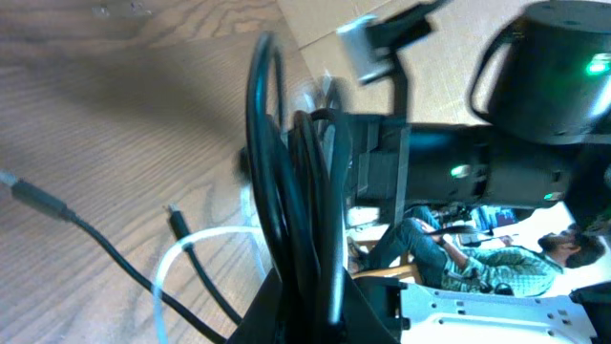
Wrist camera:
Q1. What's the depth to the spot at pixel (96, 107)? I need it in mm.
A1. roughly 295 mm

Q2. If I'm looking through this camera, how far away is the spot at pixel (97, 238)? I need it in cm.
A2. roughly 26.4 cm

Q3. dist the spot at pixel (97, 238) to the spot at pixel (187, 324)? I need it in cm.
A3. roughly 12.5 cm

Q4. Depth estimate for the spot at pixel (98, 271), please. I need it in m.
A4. roughly 0.257 m

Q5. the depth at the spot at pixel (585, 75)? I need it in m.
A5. roughly 0.137 m

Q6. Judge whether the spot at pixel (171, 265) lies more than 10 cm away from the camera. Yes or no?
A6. yes

